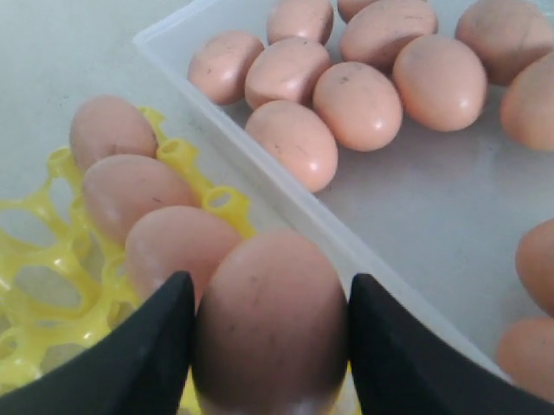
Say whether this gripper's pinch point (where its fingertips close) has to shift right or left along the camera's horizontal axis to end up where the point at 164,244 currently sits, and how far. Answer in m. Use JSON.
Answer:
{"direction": "left", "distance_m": 0.039}

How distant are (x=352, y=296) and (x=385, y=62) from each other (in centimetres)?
18.4

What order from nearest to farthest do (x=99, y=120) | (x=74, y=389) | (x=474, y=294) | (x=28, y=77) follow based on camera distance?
(x=74, y=389) → (x=474, y=294) → (x=99, y=120) → (x=28, y=77)

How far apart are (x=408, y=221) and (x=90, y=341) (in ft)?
0.500

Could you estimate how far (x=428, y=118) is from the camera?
0.222 metres

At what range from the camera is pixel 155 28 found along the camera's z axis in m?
0.272

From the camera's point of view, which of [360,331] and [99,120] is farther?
[99,120]

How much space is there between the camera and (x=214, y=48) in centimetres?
27.3

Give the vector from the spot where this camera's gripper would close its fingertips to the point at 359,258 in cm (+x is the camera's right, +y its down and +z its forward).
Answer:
(2.9, -0.8, 2.5)

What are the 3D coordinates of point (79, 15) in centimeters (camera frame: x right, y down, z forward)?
(-21.3, -18.8, 46.7)

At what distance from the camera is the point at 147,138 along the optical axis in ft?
0.726

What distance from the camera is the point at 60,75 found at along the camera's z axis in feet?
1.272

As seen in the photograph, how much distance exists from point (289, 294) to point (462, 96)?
0.505 feet

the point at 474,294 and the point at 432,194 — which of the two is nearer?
the point at 474,294

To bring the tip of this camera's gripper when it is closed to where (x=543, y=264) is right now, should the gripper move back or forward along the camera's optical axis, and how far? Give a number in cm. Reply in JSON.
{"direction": "forward", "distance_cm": 2.5}

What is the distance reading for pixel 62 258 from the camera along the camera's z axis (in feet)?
0.728

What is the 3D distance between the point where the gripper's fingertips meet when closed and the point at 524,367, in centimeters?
7.9

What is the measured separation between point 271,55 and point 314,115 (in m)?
0.055

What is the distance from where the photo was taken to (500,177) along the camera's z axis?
216 mm

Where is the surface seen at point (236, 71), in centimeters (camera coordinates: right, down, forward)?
(-2.5, -7.5, 27.1)

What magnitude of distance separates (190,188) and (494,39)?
0.171 metres

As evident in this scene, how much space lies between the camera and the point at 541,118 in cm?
18.6

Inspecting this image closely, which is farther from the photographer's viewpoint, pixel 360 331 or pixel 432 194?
pixel 432 194

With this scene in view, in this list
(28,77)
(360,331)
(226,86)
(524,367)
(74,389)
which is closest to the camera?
(74,389)

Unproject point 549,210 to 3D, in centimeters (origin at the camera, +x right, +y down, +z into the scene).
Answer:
(12.6, 1.0, 19.8)

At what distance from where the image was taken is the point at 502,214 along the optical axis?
203 mm

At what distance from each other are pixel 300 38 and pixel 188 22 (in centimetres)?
7.5
